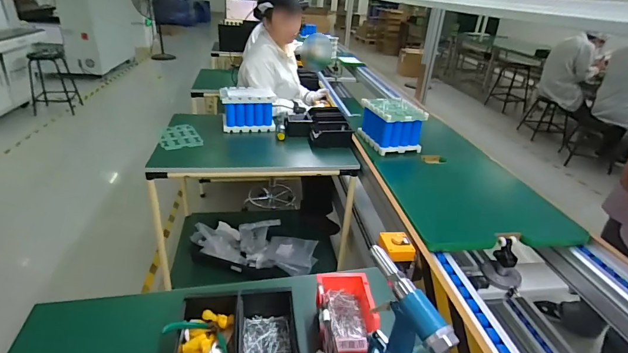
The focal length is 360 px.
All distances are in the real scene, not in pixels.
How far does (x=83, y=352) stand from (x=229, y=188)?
208.5 centimetres

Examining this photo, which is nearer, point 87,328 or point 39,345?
point 39,345

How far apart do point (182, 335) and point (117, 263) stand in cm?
200.6

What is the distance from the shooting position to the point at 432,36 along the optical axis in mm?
2281

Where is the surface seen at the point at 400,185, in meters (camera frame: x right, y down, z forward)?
(0.393, 0.042, 1.616)

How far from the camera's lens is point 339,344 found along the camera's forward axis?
2.206 ft

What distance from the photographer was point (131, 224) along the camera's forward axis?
245.2 centimetres

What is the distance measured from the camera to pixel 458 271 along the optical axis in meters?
0.96

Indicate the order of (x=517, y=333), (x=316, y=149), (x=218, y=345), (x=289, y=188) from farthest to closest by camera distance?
(x=289, y=188) → (x=316, y=149) → (x=517, y=333) → (x=218, y=345)

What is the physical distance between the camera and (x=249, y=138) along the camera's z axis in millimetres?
1796

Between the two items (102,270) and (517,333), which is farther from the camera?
(102,270)

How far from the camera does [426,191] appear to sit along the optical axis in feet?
5.18

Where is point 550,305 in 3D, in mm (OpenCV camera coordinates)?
(1527, 832, 2323)

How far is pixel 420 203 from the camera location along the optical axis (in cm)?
157.5

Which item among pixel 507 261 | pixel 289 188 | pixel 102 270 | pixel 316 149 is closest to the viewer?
pixel 507 261

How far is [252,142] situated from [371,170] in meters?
0.68

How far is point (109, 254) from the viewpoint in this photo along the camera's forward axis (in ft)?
7.67

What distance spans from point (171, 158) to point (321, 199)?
1.07 metres

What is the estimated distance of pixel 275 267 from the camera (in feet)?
6.04

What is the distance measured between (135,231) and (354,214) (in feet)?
5.14

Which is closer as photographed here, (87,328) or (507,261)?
(87,328)

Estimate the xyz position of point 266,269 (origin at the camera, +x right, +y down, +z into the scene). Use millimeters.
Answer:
(-250, 487, 1876)

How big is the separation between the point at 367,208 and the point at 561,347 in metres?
0.94
